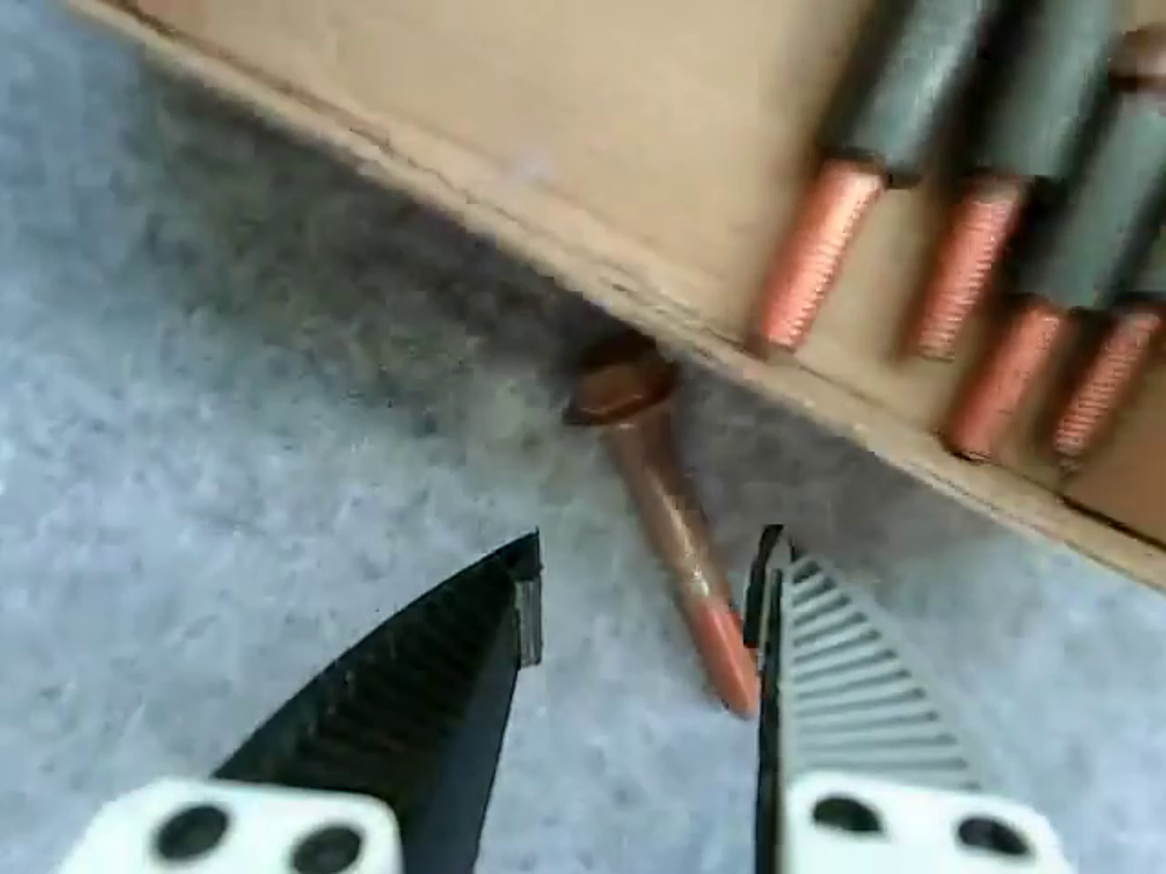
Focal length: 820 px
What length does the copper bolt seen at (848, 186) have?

0.030 meters

